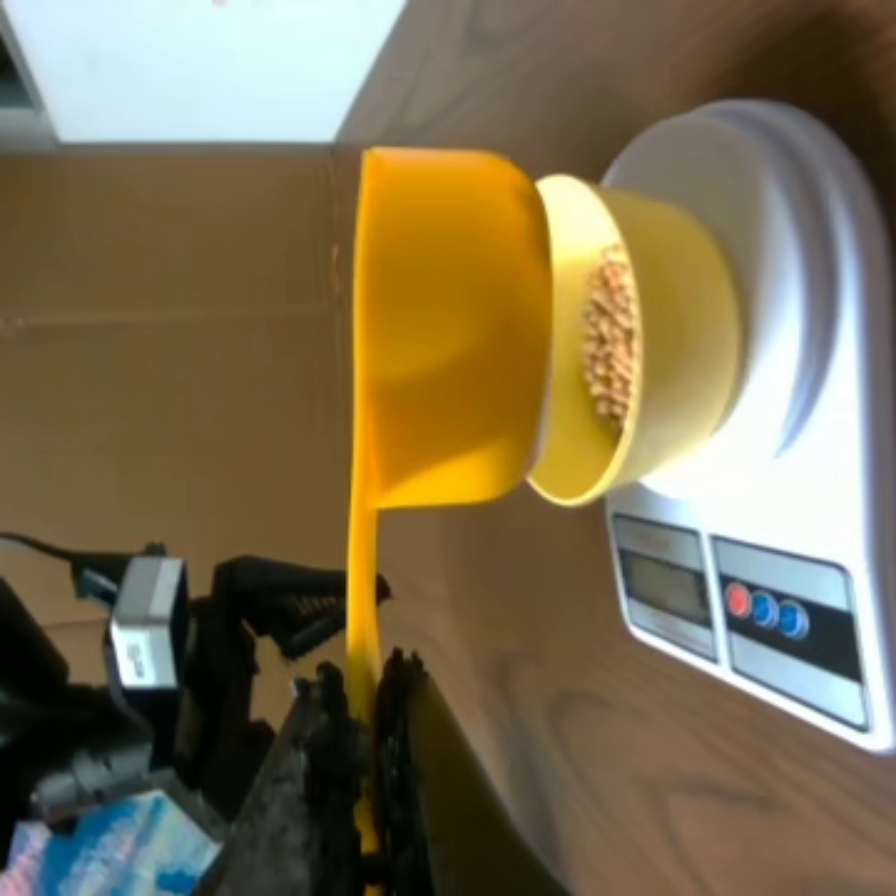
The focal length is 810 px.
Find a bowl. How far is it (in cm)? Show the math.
Pixel: (675, 294)
Edges: (632, 481), (642, 198)
Size in the image = sqrt((642 - 632)^2 + (481 - 198)^2) = 283 px
Physical size: about 9.2 cm
Distance = focal length * physical size / size in the image = 810 * 9.2 / 283 = 26.3 cm
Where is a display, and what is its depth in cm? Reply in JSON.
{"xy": [668, 586], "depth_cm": 34.9}
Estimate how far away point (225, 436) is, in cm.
105.8
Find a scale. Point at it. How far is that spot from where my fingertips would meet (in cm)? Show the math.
Where the fingertips would meet: at (341, 739), depth: about 9.5 cm
Scale: at (757, 531), depth: about 28.4 cm
Ahead = object depth - fingertip depth = 28.4 - 9.5 = 18.9 cm
Right of the fingertips: about 14.7 cm
Down from the fingertips: about -0.4 cm
Total distance = sqrt(ahead^2 + right^2 + down^2) = sqrt(18.9^2 + 14.7^2 + (-0.4)^2) = 23.9 cm
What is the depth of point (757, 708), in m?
0.325
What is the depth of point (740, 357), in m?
0.261
